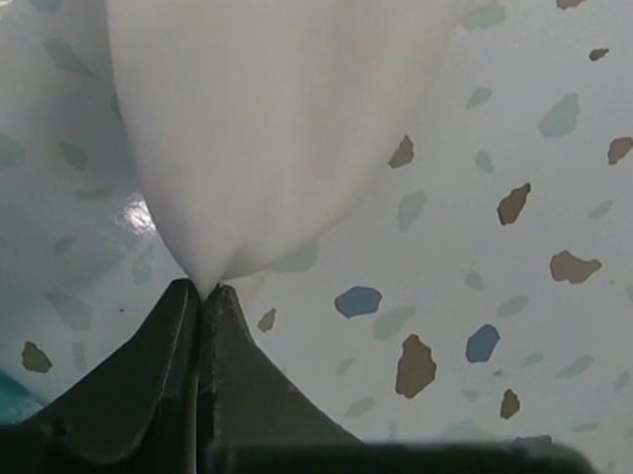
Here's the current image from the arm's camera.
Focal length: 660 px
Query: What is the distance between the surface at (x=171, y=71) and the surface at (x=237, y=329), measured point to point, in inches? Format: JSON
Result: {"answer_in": 3.4}
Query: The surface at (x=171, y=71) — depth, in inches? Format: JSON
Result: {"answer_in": 6.7}
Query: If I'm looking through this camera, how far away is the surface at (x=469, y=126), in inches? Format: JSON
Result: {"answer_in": 8.2}
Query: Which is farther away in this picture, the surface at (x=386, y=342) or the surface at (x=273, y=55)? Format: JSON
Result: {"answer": "surface at (x=386, y=342)"}
